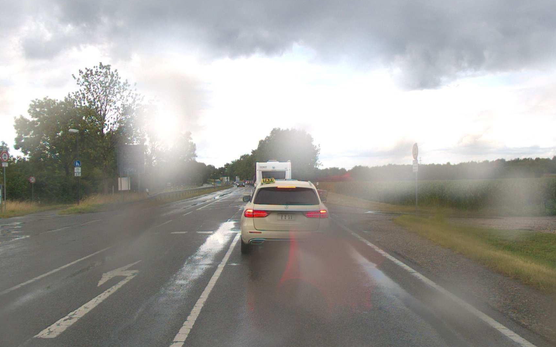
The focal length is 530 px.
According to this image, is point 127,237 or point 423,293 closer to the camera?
point 423,293

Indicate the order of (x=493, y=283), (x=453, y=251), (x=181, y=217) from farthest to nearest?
(x=181, y=217), (x=453, y=251), (x=493, y=283)

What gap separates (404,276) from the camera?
796 cm

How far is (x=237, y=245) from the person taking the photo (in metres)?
12.0

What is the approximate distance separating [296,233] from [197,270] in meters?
2.14

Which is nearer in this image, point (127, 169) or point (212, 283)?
point (212, 283)

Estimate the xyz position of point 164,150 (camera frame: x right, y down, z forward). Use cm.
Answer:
(-1427, -274, 6618)

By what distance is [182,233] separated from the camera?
48.1 feet

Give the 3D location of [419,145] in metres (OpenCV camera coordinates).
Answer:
(5.45, -1.02, 20.32)

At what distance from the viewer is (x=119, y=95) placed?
48.3 meters

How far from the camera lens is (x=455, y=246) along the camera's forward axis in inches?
501

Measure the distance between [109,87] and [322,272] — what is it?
42.4 meters

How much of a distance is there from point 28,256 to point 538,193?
27.8 meters

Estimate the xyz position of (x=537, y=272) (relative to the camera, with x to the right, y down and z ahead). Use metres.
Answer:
(4.26, 1.55, 8.67)

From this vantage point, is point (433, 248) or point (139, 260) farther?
point (433, 248)

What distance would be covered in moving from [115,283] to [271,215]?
11.1ft

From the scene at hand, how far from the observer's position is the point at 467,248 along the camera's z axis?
40.0ft

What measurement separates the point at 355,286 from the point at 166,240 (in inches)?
274

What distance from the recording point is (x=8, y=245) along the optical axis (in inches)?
538

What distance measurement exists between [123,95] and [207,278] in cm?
4346

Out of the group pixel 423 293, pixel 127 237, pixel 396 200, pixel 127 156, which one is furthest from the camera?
pixel 127 156

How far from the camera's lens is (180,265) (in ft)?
29.9

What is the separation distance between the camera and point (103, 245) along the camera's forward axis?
41.9 feet
